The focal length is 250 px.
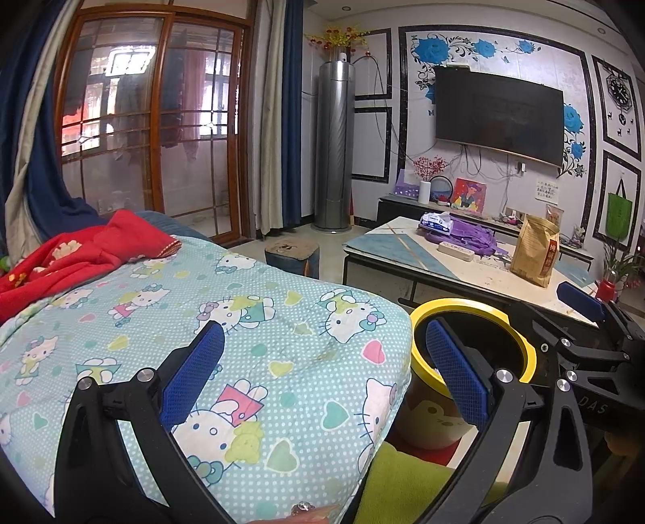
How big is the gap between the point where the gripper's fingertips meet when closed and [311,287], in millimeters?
296

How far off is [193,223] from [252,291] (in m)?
1.852

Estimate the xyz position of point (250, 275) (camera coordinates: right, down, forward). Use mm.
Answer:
(-135, 35, 458)

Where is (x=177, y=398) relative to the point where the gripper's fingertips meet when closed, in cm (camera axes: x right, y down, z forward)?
(-5.0, 1.4, -6.6)

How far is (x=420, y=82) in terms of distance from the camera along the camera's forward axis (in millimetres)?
1859

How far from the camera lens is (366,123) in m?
2.332

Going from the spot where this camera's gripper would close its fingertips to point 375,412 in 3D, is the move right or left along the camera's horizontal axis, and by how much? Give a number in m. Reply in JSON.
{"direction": "right", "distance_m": 0.054}

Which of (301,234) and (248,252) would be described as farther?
(301,234)

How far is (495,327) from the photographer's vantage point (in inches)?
16.93

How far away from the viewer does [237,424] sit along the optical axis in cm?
18.0

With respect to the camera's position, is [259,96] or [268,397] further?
[259,96]

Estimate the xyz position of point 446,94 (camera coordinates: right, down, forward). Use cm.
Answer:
(113.2, -147.9, 169.6)

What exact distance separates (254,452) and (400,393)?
0.637 ft

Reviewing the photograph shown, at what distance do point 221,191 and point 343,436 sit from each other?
88.33 inches

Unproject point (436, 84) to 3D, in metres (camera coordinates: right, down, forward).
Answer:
(1.057, -1.592, 1.711)

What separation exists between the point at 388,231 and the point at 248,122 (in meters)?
1.601

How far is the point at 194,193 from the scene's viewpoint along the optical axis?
1.856 m

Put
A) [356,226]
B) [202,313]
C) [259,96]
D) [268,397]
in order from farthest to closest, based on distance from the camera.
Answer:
[356,226], [259,96], [202,313], [268,397]

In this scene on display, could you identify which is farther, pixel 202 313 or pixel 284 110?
pixel 284 110

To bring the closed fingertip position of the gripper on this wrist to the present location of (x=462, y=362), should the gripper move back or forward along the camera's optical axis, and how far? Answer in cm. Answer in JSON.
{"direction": "back", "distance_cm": 5.4}

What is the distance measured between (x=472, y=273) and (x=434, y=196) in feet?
5.016

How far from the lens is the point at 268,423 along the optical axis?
0.184m

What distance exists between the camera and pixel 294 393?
21.6 centimetres

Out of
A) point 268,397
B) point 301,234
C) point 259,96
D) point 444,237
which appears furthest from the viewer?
point 301,234

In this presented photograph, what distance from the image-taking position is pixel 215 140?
1.851m

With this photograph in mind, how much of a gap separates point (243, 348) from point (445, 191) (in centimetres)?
228.6

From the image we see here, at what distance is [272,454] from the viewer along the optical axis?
15.5 cm
